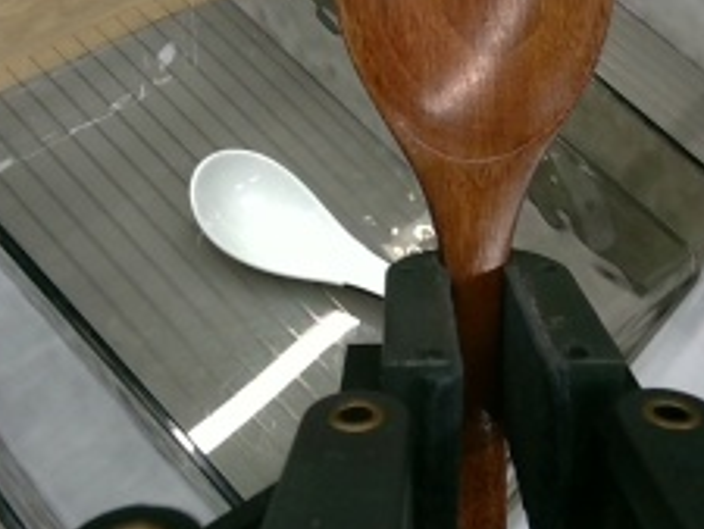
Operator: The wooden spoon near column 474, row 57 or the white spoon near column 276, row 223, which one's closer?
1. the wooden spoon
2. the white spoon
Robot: 1. the wooden spoon
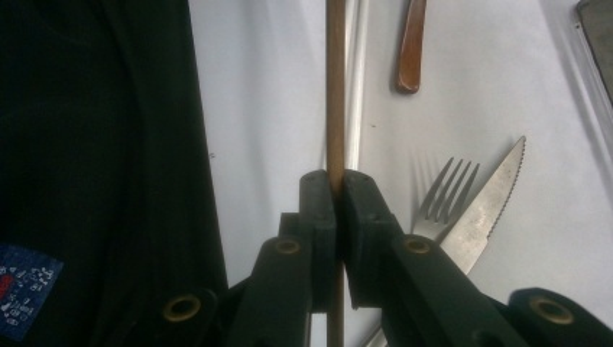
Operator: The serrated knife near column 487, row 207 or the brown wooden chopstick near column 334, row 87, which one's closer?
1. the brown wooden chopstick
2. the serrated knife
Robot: 1. the brown wooden chopstick
